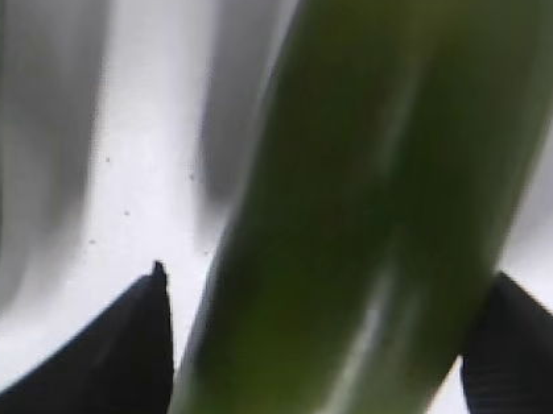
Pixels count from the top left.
Distance from the claw tips to the cucumber at (400,152) is estimated at 4.1 centimeters.
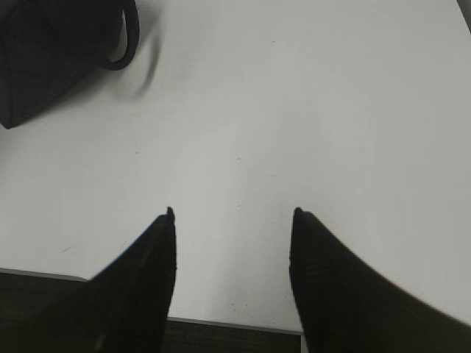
Distance from the claw tips to the bag at (52,52) is estimated at 33.5 centimeters.
